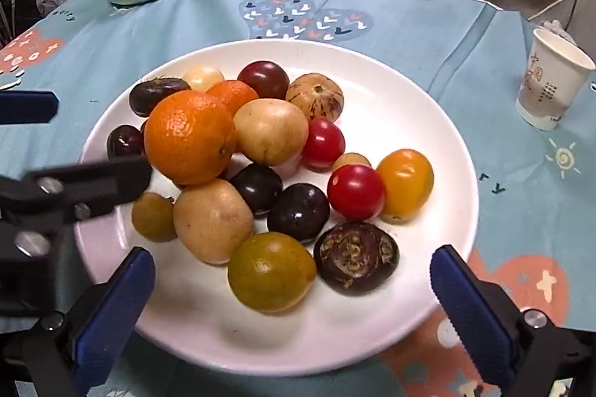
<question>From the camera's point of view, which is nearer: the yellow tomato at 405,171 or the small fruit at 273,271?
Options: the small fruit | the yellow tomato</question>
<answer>the small fruit</answer>
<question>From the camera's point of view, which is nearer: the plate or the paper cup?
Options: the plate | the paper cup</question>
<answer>the plate</answer>
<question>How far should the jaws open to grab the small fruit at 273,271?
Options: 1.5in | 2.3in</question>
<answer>1.5in</answer>
